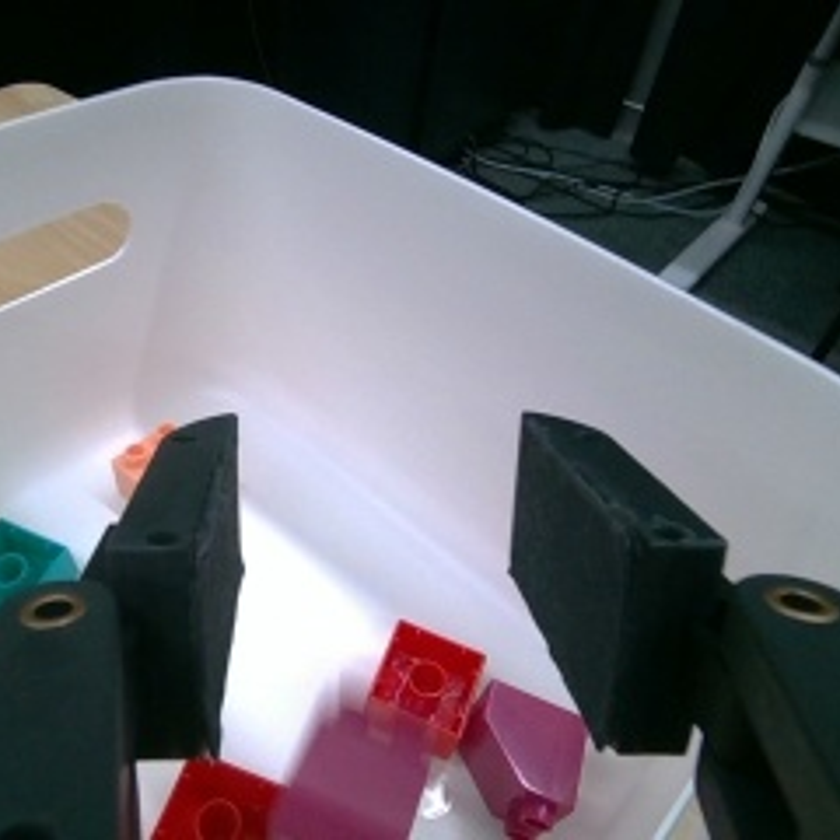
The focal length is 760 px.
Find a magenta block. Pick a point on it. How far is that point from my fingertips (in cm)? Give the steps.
Where the fingertips would meet: at (373, 464), depth ≈ 11.2 cm
Magenta block: at (523, 743), depth ≈ 22.5 cm
Forward = object depth − fingertip depth = 22.5 − 11.2 = 11.3 cm
Right of the fingertips ≈ 5.3 cm
Down from the fingertips ≈ 9.0 cm
Straight-line distance = √(forward² + right² + down²) = √(11.3² + 5.3² + 9.0²) = 15.4 cm
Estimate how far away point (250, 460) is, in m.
0.333
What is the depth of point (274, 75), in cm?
150.4
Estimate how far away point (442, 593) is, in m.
0.294
